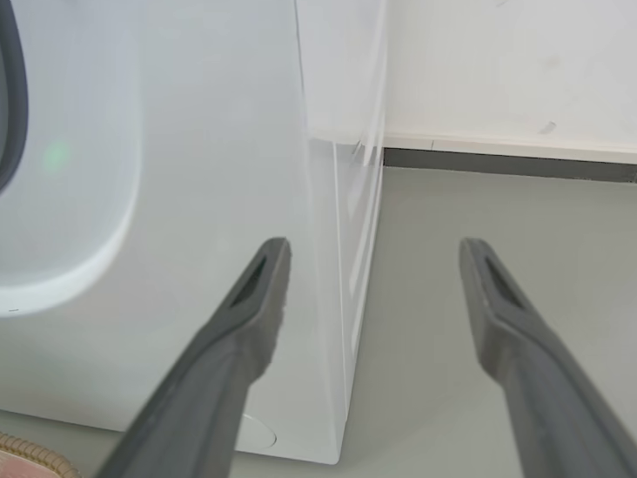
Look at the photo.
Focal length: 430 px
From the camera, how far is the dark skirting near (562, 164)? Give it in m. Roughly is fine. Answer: Maybe 0.77 meters.
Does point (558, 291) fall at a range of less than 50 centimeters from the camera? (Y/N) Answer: N.
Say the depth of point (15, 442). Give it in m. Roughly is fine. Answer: About 0.36 meters.
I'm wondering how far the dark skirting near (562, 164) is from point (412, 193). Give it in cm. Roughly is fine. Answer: Looks like 29 centimeters.
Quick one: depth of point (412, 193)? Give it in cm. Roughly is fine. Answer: Close to 81 centimeters.
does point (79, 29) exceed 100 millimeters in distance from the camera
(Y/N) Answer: Y.
